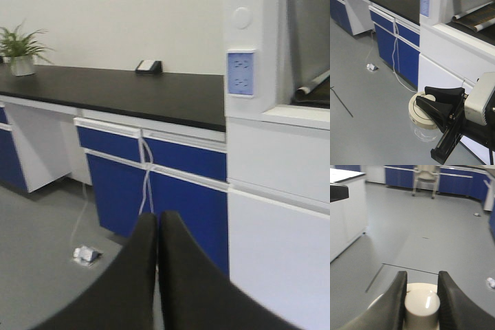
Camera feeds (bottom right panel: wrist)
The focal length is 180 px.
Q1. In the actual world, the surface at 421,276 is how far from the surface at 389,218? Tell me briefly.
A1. Roughly 1.55 m in a straight line.

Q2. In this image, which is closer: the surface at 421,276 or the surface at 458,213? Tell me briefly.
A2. The surface at 421,276 sits closer.

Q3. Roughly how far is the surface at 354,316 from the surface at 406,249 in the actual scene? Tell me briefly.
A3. Around 1.01 m.

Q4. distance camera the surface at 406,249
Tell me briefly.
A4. Maybe 2.14 m.

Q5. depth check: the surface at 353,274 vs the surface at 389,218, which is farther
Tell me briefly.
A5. The surface at 389,218, it's more distant.

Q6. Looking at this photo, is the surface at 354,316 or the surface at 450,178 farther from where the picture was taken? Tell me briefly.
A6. the surface at 450,178

